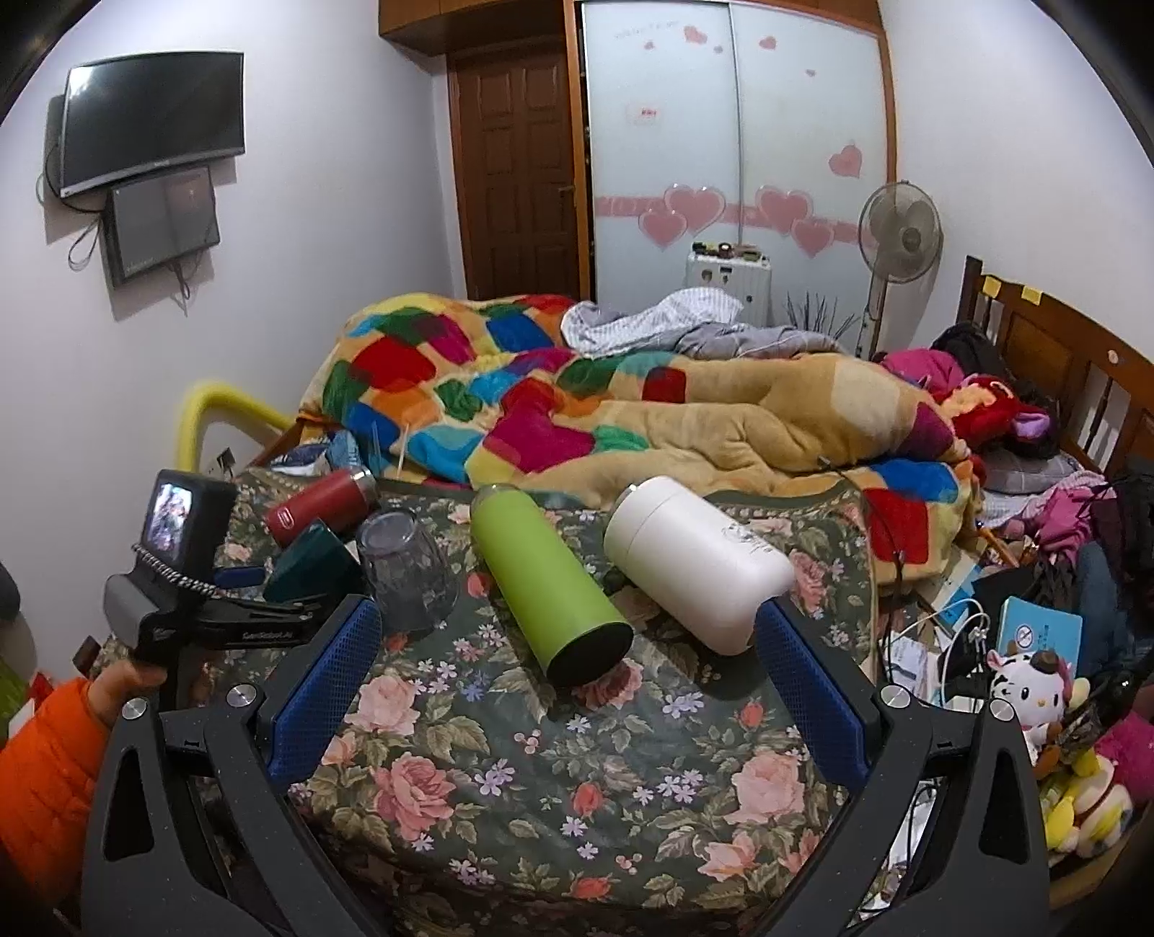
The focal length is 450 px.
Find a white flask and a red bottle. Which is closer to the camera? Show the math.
White flask: at (683, 551), depth ≈ 28.6 cm
Red bottle: at (342, 499), depth ≈ 41.4 cm
Comparison: 28.6 < 41.4
Answer: white flask
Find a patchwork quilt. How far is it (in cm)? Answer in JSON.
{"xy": [482, 395], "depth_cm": 87.0}
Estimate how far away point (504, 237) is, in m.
2.504
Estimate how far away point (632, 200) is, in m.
1.757
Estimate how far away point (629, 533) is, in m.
0.315
